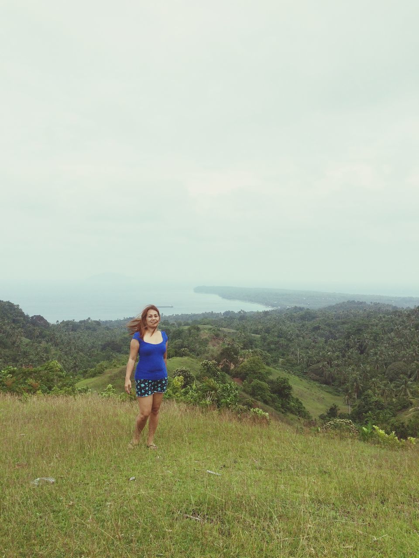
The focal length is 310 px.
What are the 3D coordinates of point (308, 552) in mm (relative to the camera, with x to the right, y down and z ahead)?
(730, 2026, 2266)

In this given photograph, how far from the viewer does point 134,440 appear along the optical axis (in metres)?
4.53

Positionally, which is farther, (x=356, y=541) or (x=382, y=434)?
(x=382, y=434)

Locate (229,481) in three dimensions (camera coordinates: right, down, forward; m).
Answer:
(0.23, 2.28, 3.46)

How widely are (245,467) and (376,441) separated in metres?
4.30

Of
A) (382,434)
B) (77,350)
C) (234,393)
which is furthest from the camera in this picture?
(77,350)

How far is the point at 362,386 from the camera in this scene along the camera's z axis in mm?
50750

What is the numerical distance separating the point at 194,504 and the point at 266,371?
144 ft

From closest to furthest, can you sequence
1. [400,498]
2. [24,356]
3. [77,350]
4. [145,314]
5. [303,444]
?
[400,498] < [145,314] < [303,444] < [24,356] < [77,350]

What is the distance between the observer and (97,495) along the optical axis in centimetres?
308

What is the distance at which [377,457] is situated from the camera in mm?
5145

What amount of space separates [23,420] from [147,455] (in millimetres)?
3184

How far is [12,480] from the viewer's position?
333 centimetres

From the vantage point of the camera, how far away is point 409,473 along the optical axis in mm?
4203

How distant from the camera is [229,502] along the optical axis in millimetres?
2943

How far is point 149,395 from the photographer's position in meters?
4.35

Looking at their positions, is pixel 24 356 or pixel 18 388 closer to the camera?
pixel 18 388

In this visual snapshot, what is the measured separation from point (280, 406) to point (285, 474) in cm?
3732

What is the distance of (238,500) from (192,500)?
446 mm

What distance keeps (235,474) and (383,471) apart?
215 cm

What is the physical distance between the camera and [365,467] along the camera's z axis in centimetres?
439

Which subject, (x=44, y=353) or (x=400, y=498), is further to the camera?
(x=44, y=353)

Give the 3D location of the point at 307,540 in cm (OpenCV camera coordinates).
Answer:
(77, 206, 242)
